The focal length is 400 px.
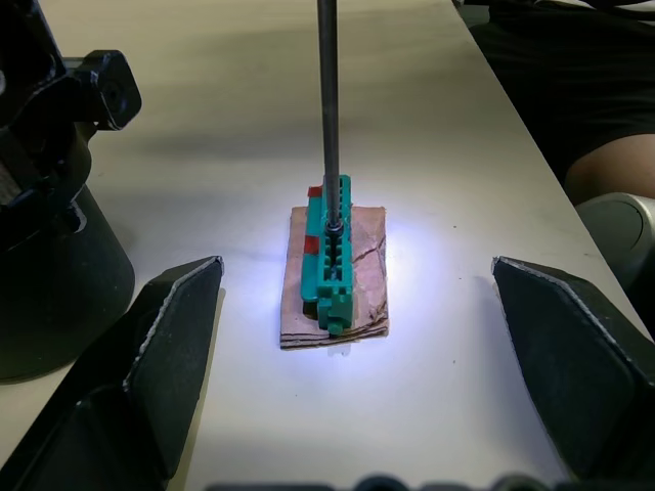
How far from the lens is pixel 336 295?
9.1 cm

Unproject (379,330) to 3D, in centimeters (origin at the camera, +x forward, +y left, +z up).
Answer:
(10.0, -1.4, -2.3)

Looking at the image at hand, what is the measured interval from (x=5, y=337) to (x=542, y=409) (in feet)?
0.378

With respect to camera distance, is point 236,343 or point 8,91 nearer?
point 8,91

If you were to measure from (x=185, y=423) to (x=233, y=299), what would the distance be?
3.6 centimetres

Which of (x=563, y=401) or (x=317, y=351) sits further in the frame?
(x=317, y=351)

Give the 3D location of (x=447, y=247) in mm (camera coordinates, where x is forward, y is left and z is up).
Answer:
(117, -36, -2)

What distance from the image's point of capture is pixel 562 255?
0.113 m

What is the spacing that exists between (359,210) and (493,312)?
4.9cm

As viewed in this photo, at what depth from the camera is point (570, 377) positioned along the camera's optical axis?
0.069 m

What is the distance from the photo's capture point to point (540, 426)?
0.084m

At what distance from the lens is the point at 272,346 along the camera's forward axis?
98 millimetres

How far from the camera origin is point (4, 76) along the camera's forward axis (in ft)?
0.211

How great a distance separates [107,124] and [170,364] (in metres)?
0.046

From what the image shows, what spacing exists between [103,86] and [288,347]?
6.8 cm

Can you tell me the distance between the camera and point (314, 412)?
86 mm

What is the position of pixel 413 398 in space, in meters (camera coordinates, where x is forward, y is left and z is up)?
(0.087, -0.020, -0.035)

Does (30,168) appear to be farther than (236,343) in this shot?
No

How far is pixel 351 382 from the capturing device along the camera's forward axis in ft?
0.297

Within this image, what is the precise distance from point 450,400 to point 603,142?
0.487 m

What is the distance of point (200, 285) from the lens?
0.087 m
